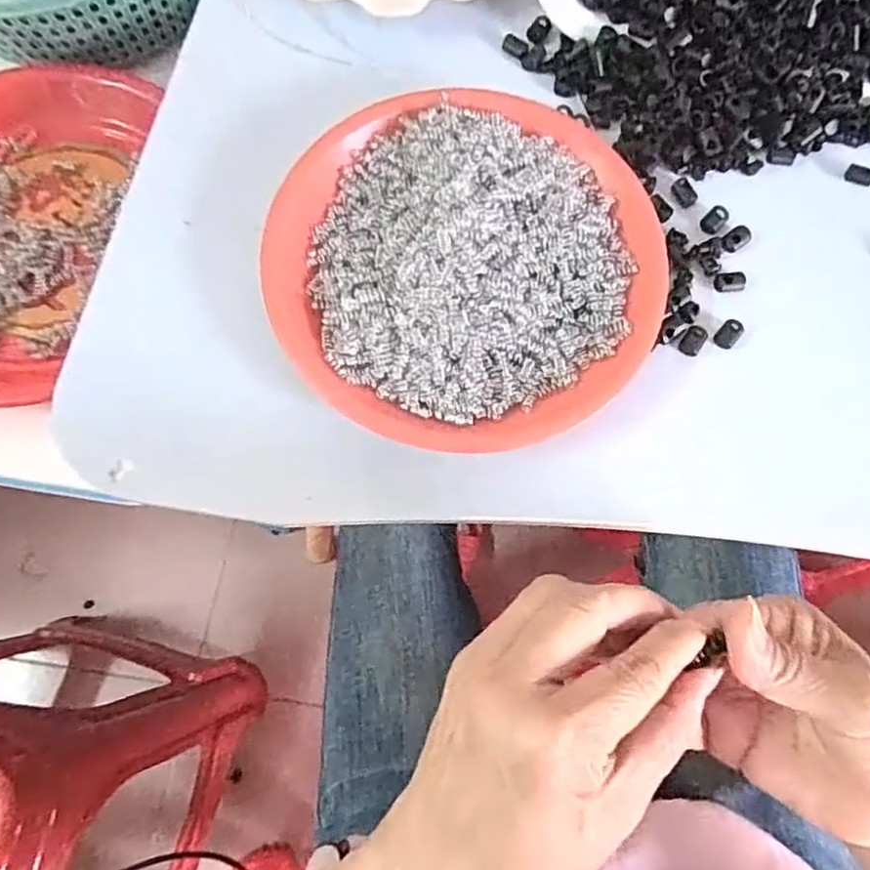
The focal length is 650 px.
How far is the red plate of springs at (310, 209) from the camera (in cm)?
33.0
